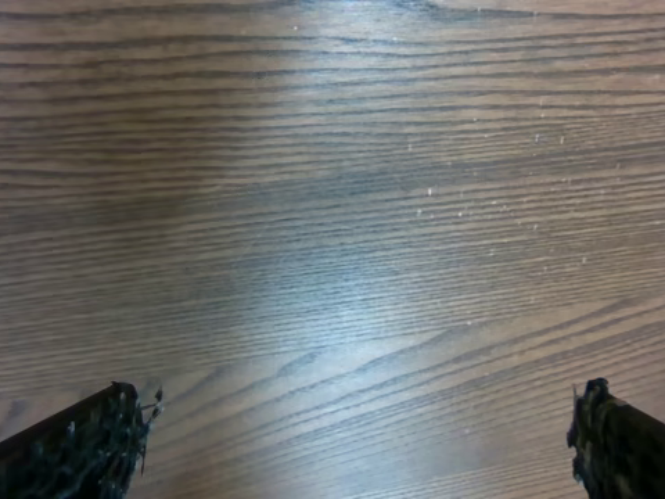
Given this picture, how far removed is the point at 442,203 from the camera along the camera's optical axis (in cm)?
20.4

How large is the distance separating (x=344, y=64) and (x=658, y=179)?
0.167m

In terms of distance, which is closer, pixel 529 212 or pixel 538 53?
pixel 538 53

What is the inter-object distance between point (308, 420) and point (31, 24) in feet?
0.707

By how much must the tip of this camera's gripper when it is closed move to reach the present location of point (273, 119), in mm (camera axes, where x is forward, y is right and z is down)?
(85, -29, -85)

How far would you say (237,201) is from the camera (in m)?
0.193

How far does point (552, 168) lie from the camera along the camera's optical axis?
7.98 inches

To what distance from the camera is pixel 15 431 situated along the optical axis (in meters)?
0.232

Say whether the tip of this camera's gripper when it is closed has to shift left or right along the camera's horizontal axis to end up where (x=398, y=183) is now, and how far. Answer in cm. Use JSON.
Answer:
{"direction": "right", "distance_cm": 2.3}

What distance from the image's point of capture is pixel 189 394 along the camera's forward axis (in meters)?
0.235

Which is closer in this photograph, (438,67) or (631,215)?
(438,67)

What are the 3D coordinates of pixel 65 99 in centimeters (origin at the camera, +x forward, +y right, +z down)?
(16.9, -9.6, -5.4)

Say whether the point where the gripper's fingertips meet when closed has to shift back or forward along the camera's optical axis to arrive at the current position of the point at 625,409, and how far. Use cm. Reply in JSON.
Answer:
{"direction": "back", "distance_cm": 1.7}

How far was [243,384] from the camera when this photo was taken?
0.237 meters

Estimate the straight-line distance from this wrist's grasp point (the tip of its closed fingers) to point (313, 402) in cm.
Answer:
16.2

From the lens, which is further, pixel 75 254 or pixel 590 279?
pixel 590 279

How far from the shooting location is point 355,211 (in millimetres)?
201

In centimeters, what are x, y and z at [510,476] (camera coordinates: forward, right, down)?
(30.1, 12.3, 15.7)

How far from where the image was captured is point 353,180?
0.195 metres

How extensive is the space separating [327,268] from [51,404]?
15.1cm

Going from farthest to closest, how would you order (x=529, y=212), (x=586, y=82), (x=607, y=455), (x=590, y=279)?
(x=590, y=279), (x=529, y=212), (x=586, y=82), (x=607, y=455)

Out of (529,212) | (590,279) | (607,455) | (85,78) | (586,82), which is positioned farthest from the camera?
(590,279)

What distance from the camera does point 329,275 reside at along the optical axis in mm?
214

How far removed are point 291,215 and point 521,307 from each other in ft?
0.440

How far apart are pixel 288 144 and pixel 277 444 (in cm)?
17.1

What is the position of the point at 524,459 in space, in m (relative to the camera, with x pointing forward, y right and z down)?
(0.295, 0.130, 0.143)
